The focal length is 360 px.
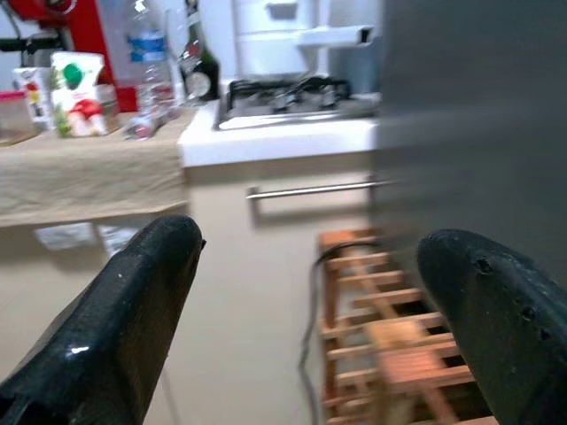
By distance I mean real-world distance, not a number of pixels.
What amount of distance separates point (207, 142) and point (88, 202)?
6.84 inches

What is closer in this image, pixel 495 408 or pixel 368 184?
pixel 495 408

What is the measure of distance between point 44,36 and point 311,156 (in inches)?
24.76

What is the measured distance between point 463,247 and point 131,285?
0.072 meters

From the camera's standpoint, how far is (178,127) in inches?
22.08

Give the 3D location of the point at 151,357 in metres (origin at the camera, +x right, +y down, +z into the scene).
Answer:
(-0.026, 0.030, 0.070)

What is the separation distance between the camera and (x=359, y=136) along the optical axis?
0.492 meters

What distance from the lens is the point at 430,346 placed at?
33.9 centimetres

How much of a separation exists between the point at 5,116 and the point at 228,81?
1.812 feet

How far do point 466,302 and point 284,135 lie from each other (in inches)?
16.45

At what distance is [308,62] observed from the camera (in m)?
0.755

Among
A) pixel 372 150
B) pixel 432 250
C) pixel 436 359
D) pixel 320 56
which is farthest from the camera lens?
pixel 320 56

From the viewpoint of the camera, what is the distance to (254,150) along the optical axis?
0.480 metres

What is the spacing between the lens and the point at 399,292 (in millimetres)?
416

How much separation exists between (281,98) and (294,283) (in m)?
0.305

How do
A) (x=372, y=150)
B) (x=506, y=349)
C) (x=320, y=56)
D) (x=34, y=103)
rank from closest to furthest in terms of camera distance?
(x=506, y=349) < (x=372, y=150) < (x=34, y=103) < (x=320, y=56)

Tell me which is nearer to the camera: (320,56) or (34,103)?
(34,103)

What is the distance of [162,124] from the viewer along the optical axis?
1.878ft

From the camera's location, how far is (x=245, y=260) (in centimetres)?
55.4

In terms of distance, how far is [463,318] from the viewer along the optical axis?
83 mm

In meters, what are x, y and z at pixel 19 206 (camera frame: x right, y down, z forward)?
(-0.337, -0.001, 0.450)

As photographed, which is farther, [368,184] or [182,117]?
[182,117]

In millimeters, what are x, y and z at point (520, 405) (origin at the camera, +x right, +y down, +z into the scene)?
(45, 38, 67)
